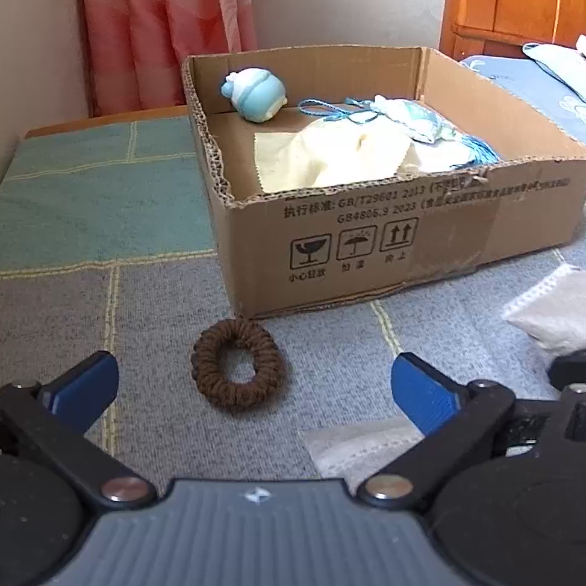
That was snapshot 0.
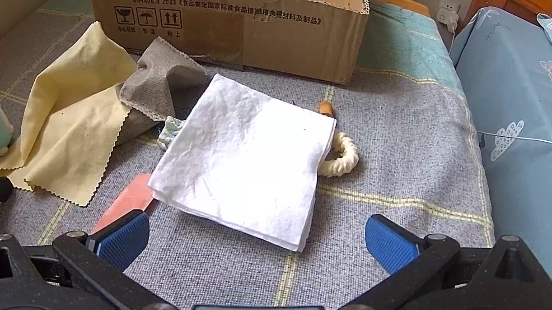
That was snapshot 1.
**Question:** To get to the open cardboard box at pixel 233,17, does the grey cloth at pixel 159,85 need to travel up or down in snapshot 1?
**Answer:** Up.

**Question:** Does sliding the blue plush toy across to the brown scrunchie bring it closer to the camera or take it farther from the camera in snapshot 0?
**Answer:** Closer.

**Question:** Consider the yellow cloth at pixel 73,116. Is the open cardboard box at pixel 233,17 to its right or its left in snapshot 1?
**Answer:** Right.

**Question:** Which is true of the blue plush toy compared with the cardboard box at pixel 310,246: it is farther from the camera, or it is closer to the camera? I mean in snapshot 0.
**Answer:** Farther.

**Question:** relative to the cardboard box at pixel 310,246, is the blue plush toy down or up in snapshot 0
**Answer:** Up.

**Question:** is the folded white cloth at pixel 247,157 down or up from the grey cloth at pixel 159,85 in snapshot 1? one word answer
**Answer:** Down.

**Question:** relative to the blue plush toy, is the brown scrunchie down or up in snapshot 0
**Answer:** Down.

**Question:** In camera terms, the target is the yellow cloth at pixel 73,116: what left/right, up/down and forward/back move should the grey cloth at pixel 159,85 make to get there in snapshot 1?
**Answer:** 2.7 inches left, 0.9 inches down, 0.2 inches back.

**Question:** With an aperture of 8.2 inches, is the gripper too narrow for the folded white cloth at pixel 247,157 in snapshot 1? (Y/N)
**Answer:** N.

